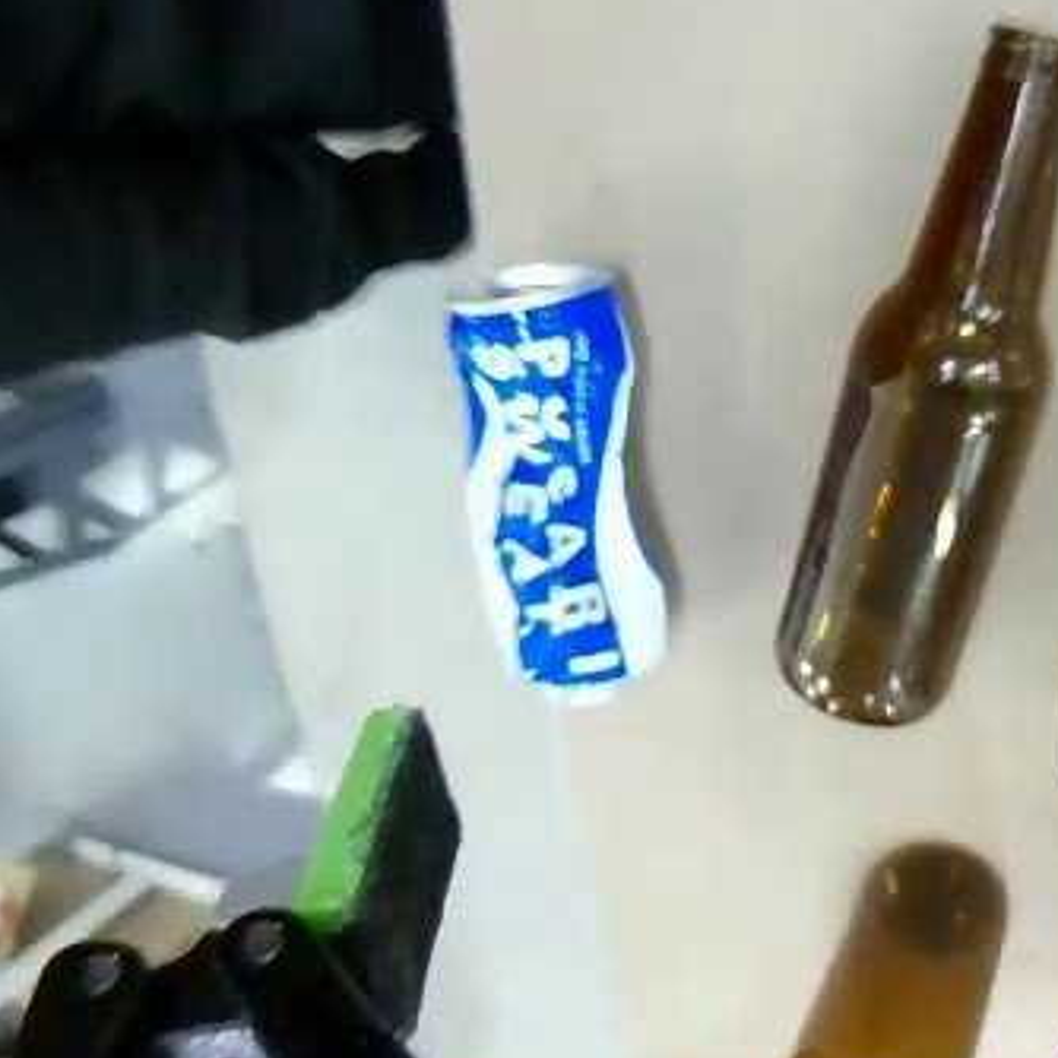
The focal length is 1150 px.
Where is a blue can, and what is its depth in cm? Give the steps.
Pixel: (546, 476)
Endpoints: (532, 262), (592, 702)
Apparent span = sqrt((592 - 532)^2 + (702 - 262)^2) = 444 px
Real span ≈ 13.9 cm
Distance = focal length * real span / apparent span = 1150 * 13.9 / 444 = 36.0 cm
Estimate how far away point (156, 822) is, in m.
2.001
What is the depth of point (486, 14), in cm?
35.1
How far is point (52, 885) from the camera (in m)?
1.994
